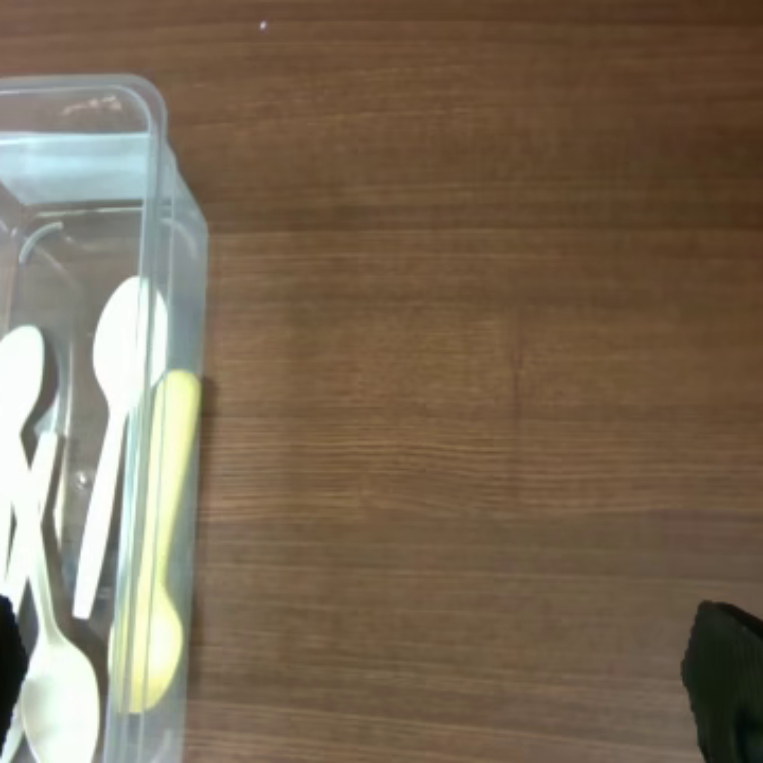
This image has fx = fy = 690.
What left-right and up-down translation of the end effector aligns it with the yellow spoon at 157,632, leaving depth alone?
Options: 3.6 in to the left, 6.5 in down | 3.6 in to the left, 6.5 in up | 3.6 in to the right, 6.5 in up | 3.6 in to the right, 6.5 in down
3.6 in to the left, 6.5 in down
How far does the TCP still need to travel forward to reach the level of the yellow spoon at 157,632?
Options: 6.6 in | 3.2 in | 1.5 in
6.6 in
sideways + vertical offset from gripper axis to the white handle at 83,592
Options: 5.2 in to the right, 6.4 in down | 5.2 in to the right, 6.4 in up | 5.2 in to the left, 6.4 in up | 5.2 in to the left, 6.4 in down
5.2 in to the left, 6.4 in down
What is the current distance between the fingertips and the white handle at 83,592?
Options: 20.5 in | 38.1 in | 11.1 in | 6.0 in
11.1 in
